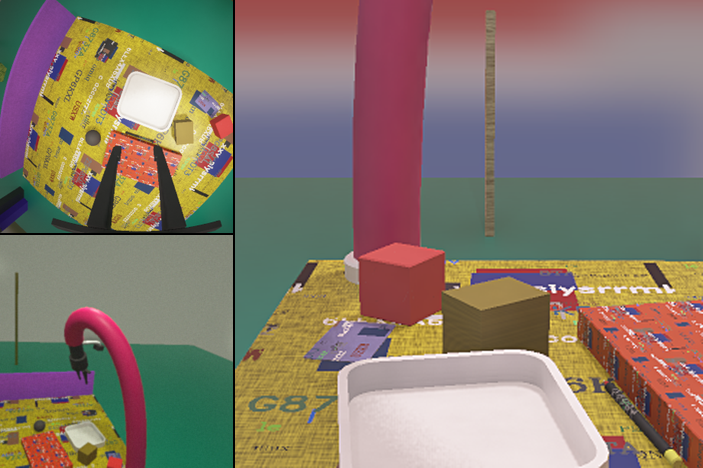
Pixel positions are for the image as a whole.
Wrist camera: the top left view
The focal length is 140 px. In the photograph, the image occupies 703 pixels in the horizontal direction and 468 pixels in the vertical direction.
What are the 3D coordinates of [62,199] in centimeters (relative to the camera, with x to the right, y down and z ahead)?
(-30.4, 43.1, 62.3)

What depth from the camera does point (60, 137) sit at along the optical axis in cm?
56.3

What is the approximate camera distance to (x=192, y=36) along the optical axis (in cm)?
94.8

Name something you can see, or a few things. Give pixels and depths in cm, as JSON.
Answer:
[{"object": "ball", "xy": [92, 138], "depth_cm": 45.6}, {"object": "pen", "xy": [138, 136], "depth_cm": 45.8}, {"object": "block", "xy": [183, 131], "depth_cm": 36.9}, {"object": "cube", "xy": [222, 125], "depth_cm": 32.9}, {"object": "box", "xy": [139, 158], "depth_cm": 44.6}, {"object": "card", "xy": [208, 104], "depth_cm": 38.5}]

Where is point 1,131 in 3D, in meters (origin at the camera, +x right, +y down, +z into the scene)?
(-0.557, 0.070, 0.514)

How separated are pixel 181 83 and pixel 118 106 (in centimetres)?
21.7

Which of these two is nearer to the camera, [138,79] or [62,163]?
[138,79]

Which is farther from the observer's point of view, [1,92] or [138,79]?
[1,92]

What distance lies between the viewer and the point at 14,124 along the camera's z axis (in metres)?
0.582

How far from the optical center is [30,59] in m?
0.489

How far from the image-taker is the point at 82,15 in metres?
1.224

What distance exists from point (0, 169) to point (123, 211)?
709mm

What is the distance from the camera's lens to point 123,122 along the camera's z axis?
476mm

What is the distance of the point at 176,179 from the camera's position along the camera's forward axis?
44.3 cm

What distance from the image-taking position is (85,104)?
1.674 ft

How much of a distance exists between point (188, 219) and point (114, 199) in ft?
4.240

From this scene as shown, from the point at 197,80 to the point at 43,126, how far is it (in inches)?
25.67
